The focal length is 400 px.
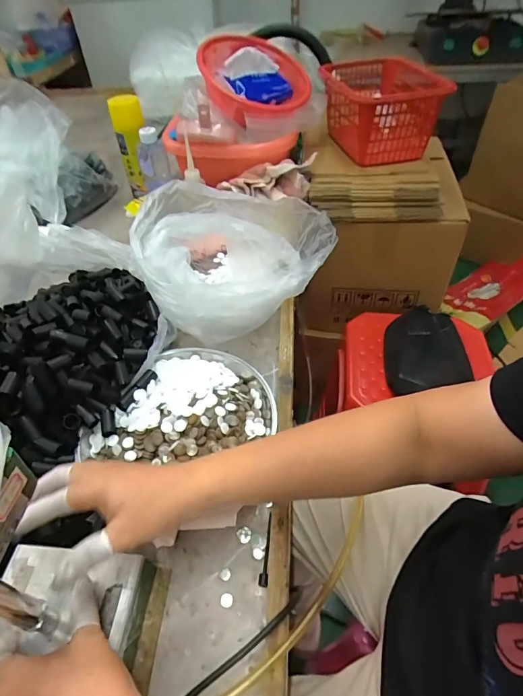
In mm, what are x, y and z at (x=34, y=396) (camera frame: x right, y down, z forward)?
(-255, 55, 451)

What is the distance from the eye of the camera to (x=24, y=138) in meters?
0.788

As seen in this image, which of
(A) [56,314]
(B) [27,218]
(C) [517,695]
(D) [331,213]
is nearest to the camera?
(C) [517,695]

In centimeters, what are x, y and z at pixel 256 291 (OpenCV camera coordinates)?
(-0.7, -7.8, 55.5)

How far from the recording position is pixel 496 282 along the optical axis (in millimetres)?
1485

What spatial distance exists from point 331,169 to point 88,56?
193.9 cm

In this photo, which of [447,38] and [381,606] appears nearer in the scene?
[381,606]

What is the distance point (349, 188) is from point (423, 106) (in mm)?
191

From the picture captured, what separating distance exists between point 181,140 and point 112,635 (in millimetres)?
765

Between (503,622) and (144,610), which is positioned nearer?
(503,622)

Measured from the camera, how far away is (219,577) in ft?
1.294

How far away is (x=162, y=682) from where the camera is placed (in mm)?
340

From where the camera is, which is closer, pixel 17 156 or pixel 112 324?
pixel 112 324

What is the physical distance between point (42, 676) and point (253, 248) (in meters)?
0.545

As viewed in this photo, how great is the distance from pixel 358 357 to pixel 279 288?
314mm

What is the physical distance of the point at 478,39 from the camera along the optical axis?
1.424 metres

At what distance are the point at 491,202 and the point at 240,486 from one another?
1.447 metres

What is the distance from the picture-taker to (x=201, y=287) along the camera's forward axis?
53.8cm

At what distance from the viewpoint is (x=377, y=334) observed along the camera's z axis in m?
0.835

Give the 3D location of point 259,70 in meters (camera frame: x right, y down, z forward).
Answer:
(-0.005, -0.534, 0.772)

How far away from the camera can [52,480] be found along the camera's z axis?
0.332m

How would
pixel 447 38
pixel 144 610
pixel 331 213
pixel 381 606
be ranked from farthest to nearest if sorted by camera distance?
1. pixel 447 38
2. pixel 331 213
3. pixel 381 606
4. pixel 144 610

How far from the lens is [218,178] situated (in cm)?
82.7
